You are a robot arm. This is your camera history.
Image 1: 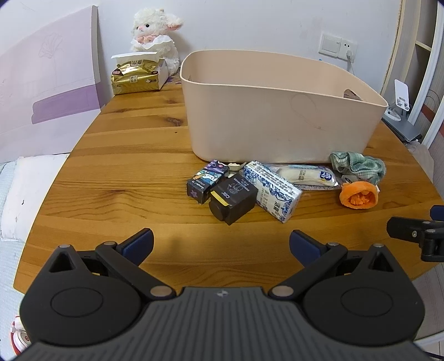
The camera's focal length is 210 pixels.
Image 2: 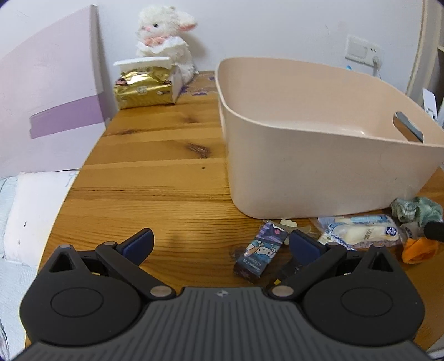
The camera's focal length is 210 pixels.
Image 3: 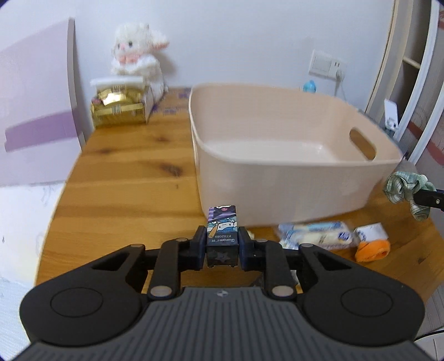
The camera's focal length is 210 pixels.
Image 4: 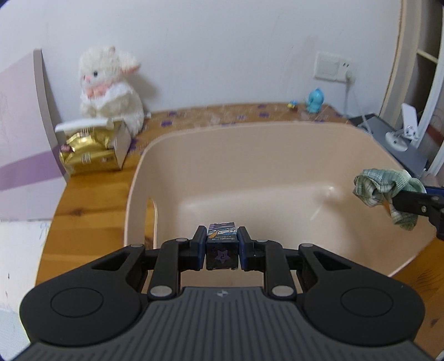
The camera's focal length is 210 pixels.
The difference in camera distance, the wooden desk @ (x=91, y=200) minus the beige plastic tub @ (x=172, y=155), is 7.2 cm.
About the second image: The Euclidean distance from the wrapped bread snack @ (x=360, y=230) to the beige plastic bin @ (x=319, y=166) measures 9.9 cm.
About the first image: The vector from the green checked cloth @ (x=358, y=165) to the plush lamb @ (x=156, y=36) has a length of 58.8 cm.
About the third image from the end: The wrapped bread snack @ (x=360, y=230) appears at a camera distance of 17.4 cm.
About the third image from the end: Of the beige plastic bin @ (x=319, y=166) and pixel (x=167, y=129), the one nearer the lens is the beige plastic bin @ (x=319, y=166).
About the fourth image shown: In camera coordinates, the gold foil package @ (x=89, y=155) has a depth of 33.3 cm.
